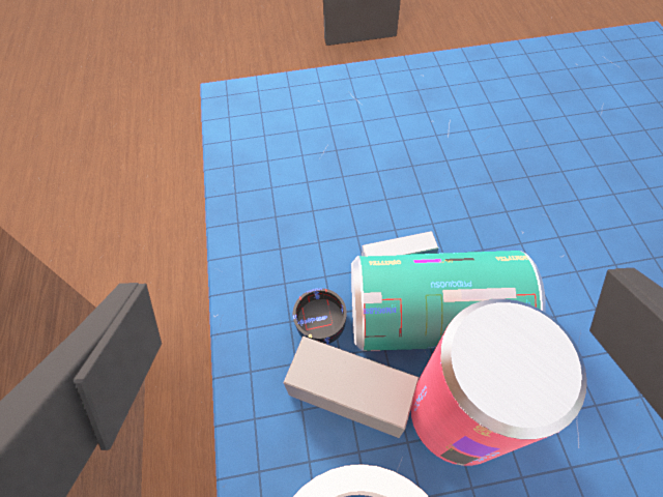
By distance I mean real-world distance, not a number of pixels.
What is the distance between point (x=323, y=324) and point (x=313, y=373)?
5.7 centimeters.
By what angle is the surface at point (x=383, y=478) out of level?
0°.
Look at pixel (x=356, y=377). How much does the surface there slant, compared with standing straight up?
90°.
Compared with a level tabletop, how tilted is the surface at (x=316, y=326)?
0°.
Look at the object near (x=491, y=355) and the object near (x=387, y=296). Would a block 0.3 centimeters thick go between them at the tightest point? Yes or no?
Yes.
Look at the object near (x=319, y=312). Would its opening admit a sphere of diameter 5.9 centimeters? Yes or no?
No.
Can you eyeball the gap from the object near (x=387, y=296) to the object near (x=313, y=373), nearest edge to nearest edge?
0.7 centimeters.
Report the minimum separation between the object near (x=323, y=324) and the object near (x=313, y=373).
0.7 centimeters.
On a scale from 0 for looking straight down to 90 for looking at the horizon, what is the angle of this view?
31°.
